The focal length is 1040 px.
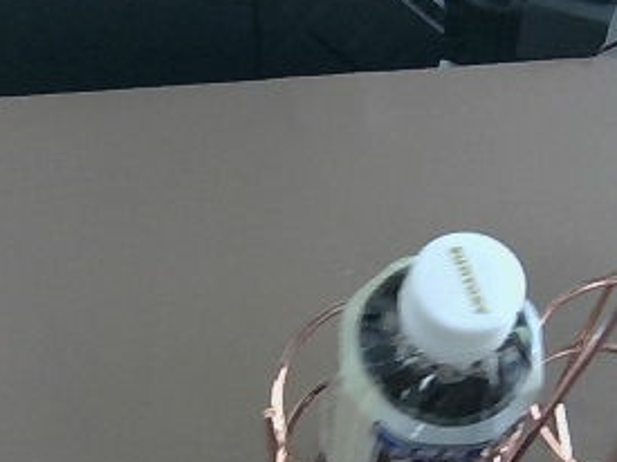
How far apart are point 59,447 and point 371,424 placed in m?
0.20

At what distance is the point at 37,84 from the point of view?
2.158ft

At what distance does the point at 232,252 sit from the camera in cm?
52.0

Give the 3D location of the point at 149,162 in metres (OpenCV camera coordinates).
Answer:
(-0.081, -0.034, 0.546)

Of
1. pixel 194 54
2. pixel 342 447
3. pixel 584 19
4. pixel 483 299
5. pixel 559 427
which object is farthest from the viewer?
pixel 194 54

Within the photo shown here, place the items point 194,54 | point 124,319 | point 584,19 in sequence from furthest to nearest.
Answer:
point 194,54
point 584,19
point 124,319

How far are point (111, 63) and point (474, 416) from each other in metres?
0.40

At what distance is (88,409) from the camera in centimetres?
47.9

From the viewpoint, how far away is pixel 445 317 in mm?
300

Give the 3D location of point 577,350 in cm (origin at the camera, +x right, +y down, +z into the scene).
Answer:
(12.8, 5.7, 48.6)

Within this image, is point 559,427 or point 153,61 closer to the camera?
point 559,427

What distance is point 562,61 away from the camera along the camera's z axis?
582mm

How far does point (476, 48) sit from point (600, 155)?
0.11 metres

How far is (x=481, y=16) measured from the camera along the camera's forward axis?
61.0 centimetres

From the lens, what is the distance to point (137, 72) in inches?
25.66

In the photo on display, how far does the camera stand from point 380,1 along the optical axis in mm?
612

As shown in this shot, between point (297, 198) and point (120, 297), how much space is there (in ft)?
0.33

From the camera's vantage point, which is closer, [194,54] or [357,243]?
[357,243]

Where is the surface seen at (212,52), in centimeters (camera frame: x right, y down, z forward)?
(-5.7, -10.6, 64.1)

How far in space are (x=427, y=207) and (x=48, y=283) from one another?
190 millimetres

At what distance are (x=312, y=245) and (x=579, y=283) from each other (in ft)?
0.44

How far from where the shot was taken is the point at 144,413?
477 mm

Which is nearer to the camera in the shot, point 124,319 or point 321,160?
point 124,319
